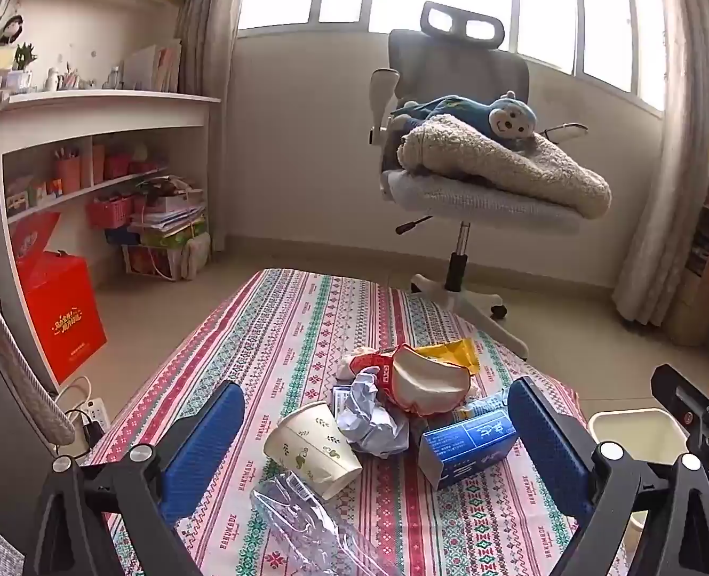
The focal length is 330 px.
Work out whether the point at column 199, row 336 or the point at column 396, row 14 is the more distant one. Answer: the point at column 396, row 14
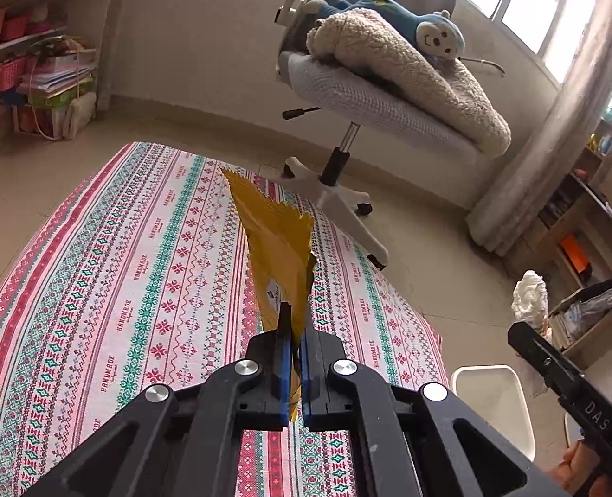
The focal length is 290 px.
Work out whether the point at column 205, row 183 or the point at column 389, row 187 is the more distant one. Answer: the point at column 389, row 187
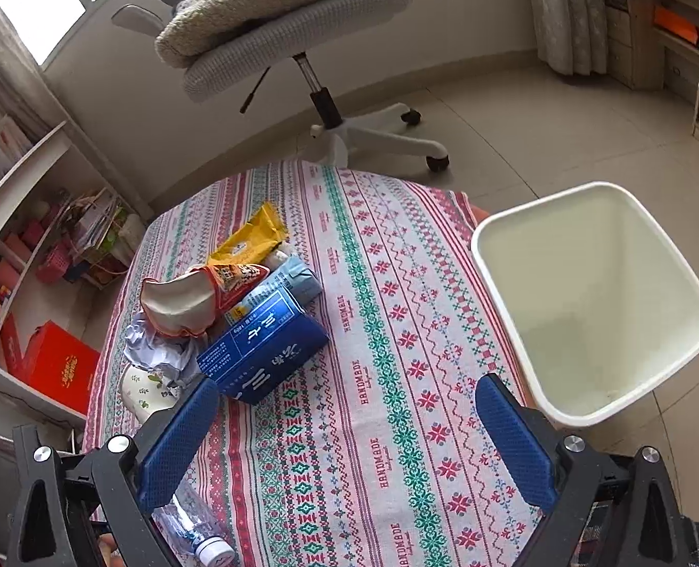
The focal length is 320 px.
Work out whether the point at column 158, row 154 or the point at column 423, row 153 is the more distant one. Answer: the point at column 158, row 154
